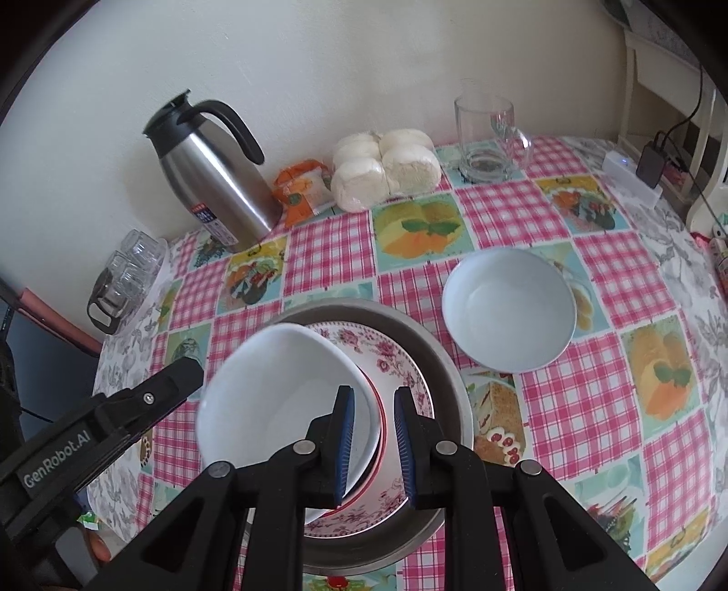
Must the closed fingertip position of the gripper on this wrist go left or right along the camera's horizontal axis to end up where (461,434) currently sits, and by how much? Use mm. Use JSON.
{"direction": "right", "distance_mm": 61}

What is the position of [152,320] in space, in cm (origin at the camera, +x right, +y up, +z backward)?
(-43.5, 0.0, -43.9)

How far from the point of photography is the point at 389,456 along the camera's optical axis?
203mm

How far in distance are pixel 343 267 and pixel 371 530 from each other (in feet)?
0.920

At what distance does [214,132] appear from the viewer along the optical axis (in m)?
0.280

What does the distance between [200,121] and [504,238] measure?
1.404 feet

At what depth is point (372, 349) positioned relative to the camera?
236 millimetres

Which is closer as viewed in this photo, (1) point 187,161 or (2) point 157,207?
(1) point 187,161

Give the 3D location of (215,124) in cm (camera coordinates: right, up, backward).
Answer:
(-21.9, 28.0, -28.2)

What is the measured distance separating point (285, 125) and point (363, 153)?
0.631 ft

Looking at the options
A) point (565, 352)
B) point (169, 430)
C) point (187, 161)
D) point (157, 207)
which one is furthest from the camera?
point (157, 207)

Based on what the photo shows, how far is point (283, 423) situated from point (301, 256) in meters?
0.251

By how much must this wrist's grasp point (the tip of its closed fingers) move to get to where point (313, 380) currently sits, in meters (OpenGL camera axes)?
(-0.037, -0.003, -0.048)

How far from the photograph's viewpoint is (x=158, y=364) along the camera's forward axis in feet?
1.226

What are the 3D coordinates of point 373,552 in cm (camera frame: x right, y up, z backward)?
(0.3, -16.1, -14.5)

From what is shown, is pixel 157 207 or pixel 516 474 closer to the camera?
pixel 516 474

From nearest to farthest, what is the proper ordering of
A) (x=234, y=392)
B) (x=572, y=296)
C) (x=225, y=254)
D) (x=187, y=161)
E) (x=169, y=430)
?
(x=234, y=392) → (x=572, y=296) → (x=187, y=161) → (x=169, y=430) → (x=225, y=254)

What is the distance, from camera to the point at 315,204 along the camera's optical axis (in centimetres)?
37.9

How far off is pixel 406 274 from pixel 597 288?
223 millimetres

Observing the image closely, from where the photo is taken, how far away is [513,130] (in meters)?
0.251

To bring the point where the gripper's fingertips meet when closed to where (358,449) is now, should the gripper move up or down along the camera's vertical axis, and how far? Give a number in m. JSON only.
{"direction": "down", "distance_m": 0.023}

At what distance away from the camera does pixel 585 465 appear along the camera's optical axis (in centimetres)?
16.6

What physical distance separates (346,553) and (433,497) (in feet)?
0.513

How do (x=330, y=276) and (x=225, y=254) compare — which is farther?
(x=225, y=254)

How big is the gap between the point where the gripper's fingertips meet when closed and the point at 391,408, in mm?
102

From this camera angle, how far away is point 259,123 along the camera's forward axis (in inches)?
14.84

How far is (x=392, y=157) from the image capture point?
30.9cm
